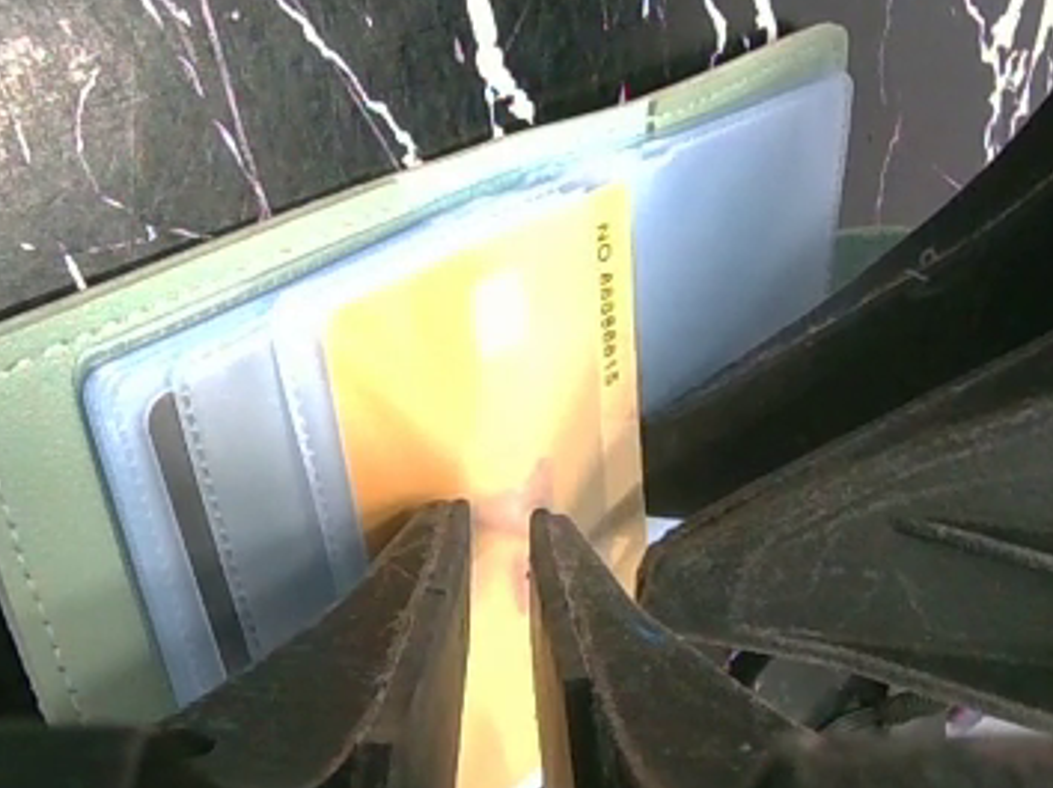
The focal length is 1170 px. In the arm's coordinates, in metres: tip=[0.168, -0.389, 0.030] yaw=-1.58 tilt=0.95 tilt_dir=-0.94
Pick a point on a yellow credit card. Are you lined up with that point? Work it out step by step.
Yellow credit card: at (486, 370)
Spot straight below the gripper: (407, 501)
Offset right in the image ≈ 0.008 m
Offset up in the image ≈ 0.019 m
Image right, in the arm's axes = (cos(yaw), sin(yaw)) = (cos(-1.58), sin(-1.58)) = (-0.009, -1.000)
Image up, in the arm's axes = (-sin(yaw), cos(yaw)) = (1.000, -0.009)
Move = offset right · image right + offset up · image up = 0.008 · (-0.009, -1.000) + 0.019 · (1.000, -0.009) = (0.019, -0.008) m
New position = tip + move = (0.168, -0.389) + (0.019, -0.008) = (0.187, -0.397) m
Length of the move = √(0.019² + (-0.008)²) = 0.021 m
Lined up (within 0.02 m)? 0.021 ≥ 0.02, so no
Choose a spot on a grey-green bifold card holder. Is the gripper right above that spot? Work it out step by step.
Grey-green bifold card holder: at (135, 429)
Spot straight below the gripper: (407, 501)
Offset right in the image ≈ -0.041 m
Offset up in the image ≈ 0.025 m
Image right, in the arm's axes = (cos(yaw), sin(yaw)) = (cos(-1.58), sin(-1.58)) = (-0.009, -1.000)
Image up, in the arm's axes = (-sin(yaw), cos(yaw)) = (1.000, -0.009)
Move = offset right · image right + offset up · image up = -0.041 · (-0.009, -1.000) + 0.025 · (1.000, -0.009) = (0.025, 0.041) m
New position = tip + move = (0.168, -0.389) + (0.025, 0.041) = (0.193, -0.348) m
Length of the move = √(0.025² + 0.041²) = 0.048 m
Lined up (within 0.02 m)? 0.048 ≥ 0.02, so no
